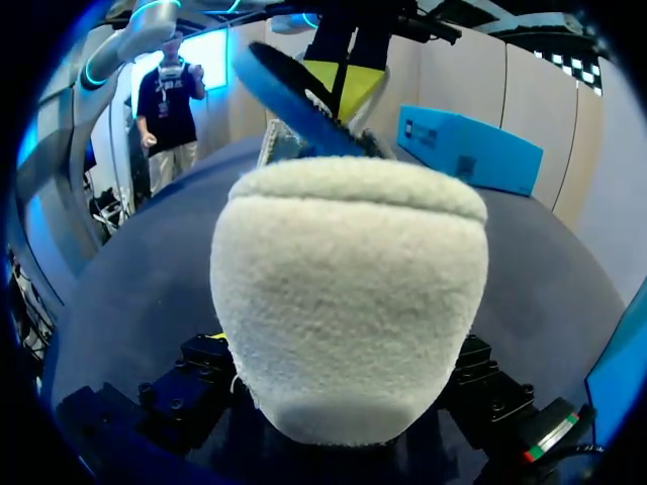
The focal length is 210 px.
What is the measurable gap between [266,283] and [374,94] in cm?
11.1

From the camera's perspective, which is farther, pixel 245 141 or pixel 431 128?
pixel 245 141

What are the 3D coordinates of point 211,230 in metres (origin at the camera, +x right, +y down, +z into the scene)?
(-0.153, -0.022, 0.227)

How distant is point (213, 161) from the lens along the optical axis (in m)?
0.510

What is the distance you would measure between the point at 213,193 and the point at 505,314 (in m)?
0.433

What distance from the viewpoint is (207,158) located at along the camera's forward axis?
55.0cm

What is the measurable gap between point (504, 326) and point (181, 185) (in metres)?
0.585

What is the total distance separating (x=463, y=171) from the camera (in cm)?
35.2

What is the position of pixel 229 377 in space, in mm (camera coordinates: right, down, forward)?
(-40, 48, 61)

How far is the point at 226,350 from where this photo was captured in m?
0.063

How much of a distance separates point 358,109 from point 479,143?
0.367 meters

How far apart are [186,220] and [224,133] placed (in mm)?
1966

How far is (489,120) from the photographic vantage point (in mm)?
1257

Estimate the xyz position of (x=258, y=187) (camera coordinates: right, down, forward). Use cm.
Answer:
(-1.7, -1.3, 4.3)

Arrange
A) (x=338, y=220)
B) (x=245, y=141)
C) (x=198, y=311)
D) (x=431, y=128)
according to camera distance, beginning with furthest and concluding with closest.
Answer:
(x=245, y=141), (x=431, y=128), (x=198, y=311), (x=338, y=220)

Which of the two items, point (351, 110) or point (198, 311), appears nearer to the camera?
point (351, 110)

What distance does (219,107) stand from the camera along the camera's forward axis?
57.15 inches

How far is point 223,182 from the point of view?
1.167ft

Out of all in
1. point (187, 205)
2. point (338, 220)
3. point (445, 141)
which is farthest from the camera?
point (445, 141)

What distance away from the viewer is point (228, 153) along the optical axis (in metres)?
0.573

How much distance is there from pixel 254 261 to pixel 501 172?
1.697 ft

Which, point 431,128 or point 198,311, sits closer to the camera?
point 198,311

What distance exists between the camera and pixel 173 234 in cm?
22.2
